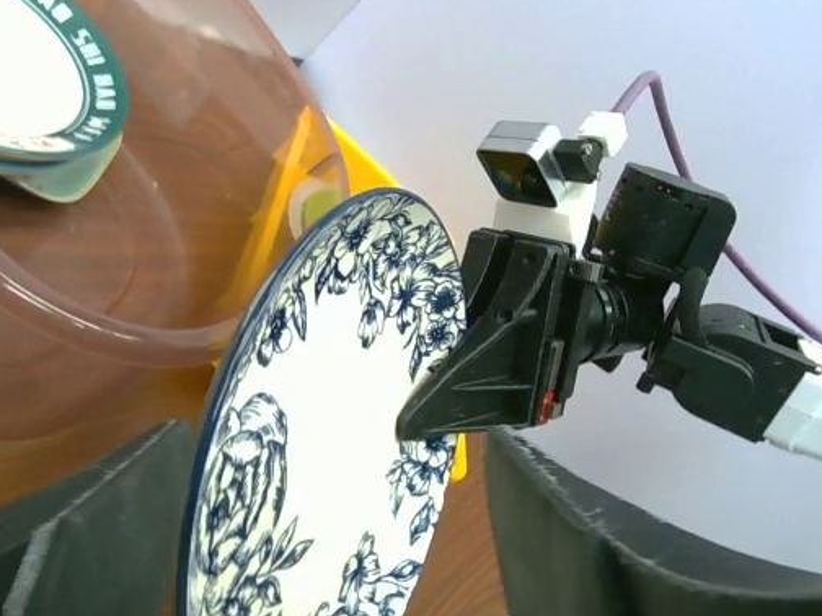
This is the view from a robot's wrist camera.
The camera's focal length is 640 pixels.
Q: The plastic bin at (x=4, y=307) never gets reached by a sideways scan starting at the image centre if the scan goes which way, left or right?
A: right
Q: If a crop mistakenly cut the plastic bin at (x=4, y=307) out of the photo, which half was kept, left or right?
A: right
